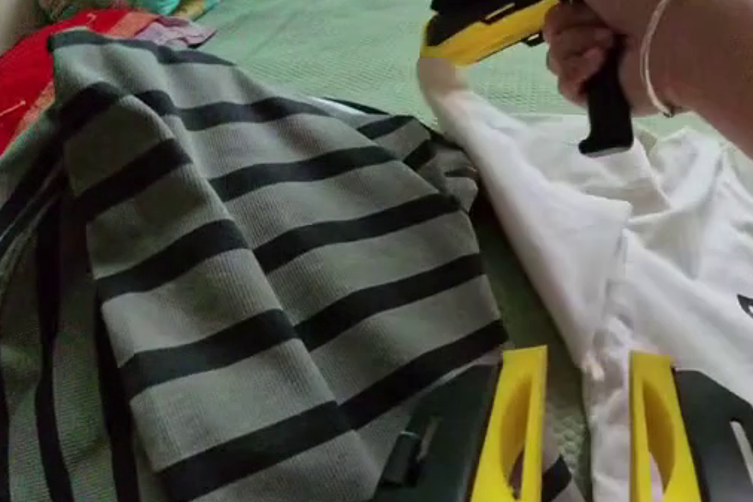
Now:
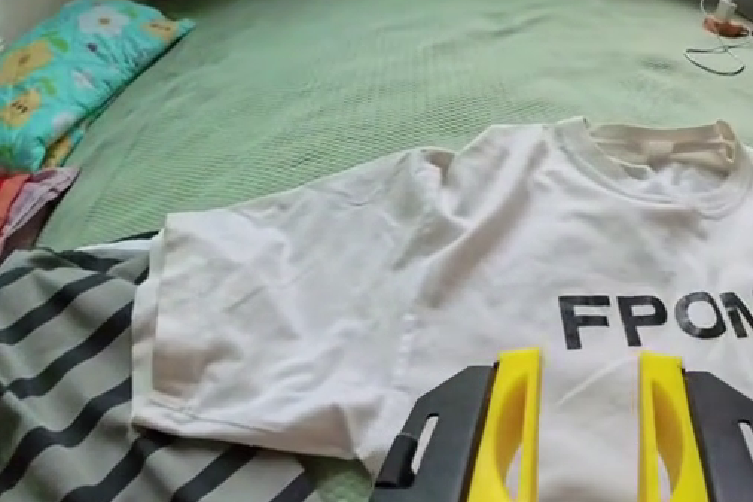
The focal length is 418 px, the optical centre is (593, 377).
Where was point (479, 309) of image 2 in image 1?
[682, 282]
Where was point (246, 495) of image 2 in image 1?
hidden
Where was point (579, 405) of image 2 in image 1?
out of view
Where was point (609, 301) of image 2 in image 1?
out of view
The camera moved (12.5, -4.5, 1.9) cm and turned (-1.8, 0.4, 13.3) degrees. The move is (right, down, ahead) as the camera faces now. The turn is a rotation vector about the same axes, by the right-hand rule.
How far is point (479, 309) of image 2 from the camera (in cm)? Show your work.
Same point in image 1: (682, 282)
Lens distortion: small
With the camera's turn undone = (682, 282) rotated by (1.8, -0.4, -13.3) degrees = (654, 251)
Disparity in x = 654 − 479 = 175 px
Pixels from centre = 654 − 593 = 61 px
Depth = (focal length × move right − pixels from centre × move ahead) ÷ disparity = (418 × 12.5 − 61 × 1.9) ÷ 175 = (5225 − 115.9) ÷ 175 = 5109.1 ÷ 175 = 29.2 cm
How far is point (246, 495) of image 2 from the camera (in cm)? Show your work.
Same point in image 1: hidden, so can't triangulate
Depth by eye ≈ 16.4 cm
